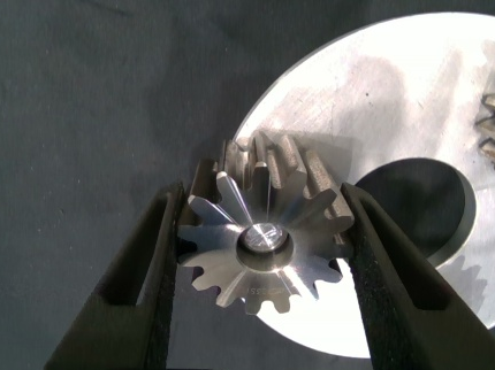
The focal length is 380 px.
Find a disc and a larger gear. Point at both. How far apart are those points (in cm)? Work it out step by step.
Disc: at (375, 102), depth ≈ 11.6 cm
Larger gear: at (268, 240), depth ≈ 11.1 cm
Offset across the image ≈ 5.4 cm
Depth offset = 11.6 − 11.1 = 0.5 cm
Distance = √(offset across the image² + depth offset²) = √(5.4² + 0.5²) = 5.4 cm
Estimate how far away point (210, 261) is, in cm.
10.9
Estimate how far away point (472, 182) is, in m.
0.13
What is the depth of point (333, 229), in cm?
10.4
